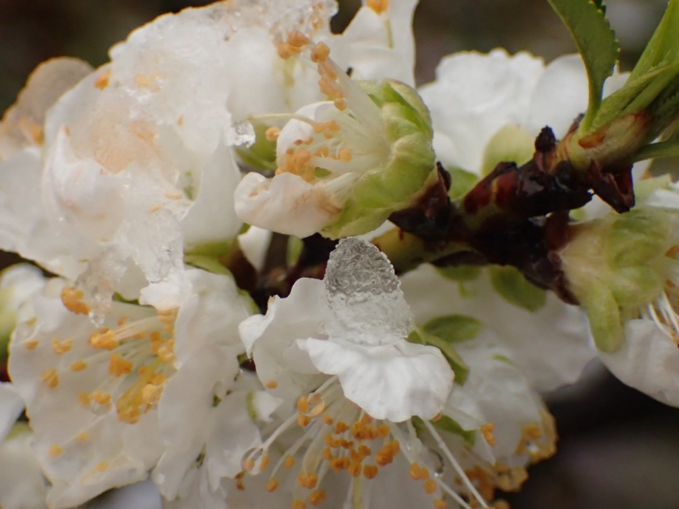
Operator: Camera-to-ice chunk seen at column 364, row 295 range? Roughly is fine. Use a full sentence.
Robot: The camera is separated from the ice chunk seen at column 364, row 295 by 0.07 meters.
